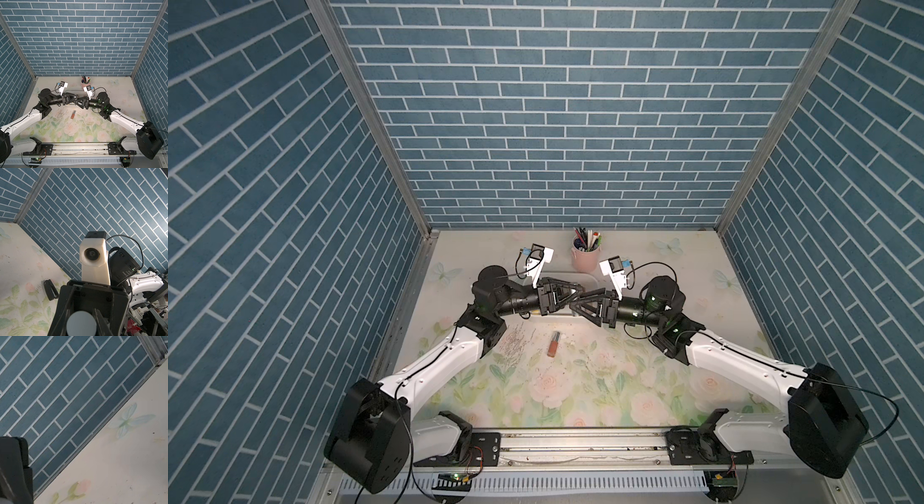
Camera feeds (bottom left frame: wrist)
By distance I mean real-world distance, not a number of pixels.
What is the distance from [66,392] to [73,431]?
0.380 ft

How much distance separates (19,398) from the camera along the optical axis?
646 millimetres

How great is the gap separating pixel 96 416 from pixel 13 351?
318 mm

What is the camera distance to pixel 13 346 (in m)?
0.619

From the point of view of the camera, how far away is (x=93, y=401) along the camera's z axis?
0.772 meters

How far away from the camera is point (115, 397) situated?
808mm

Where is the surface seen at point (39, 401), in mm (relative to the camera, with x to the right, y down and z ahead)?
(-128, -51, 680)

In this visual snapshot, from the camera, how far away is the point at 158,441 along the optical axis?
0.548m

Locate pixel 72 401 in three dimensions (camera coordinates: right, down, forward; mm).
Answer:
(-39, -50, 734)

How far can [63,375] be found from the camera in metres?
0.708

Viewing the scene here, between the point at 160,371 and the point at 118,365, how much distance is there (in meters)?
0.112

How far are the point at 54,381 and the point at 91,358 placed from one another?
0.393ft

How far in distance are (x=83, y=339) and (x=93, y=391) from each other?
0.458ft

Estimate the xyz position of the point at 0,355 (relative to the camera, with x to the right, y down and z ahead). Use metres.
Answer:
(-0.217, -0.165, 0.603)

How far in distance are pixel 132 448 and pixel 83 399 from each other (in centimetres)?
23.9

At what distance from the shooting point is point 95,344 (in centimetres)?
74.3

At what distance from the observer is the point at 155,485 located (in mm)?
466

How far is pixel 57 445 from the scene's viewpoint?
0.730m
